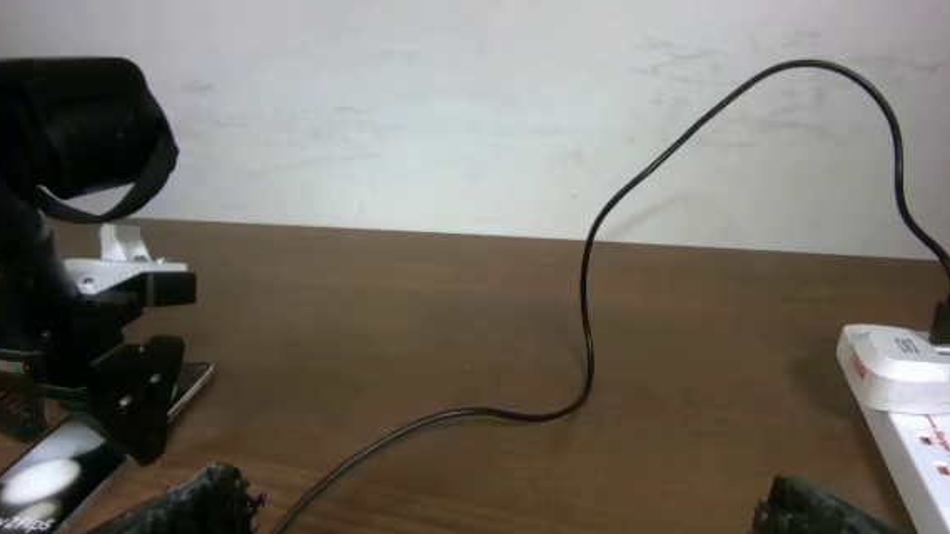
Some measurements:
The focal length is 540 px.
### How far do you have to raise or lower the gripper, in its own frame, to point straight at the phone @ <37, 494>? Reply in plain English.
The up/down offset of the phone @ <37, 494> from the tool axis, in the gripper's own frame, is 16.5 cm down.

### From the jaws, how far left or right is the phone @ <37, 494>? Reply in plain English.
For the fingers to line up with the phone @ <37, 494>, the hand should shift 27.9 cm to the left.

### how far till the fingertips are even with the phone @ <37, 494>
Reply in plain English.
Counting only the direction the gripper points, the phone @ <37, 494> is ahead of the jaw tips by 16.5 cm.

